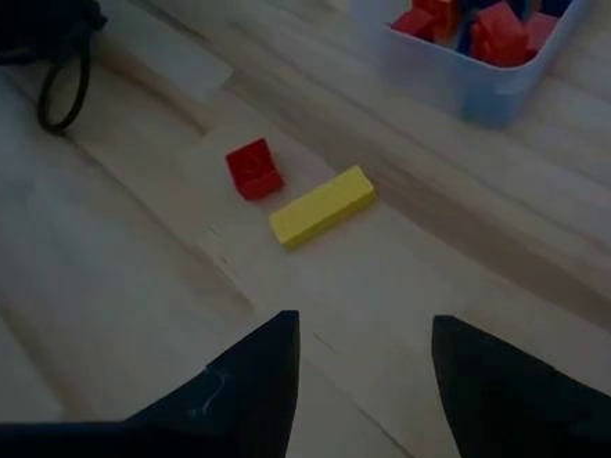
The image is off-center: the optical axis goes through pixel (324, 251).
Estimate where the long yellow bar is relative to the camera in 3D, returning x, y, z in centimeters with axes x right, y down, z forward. [-0.4, -2.9, 30.2]
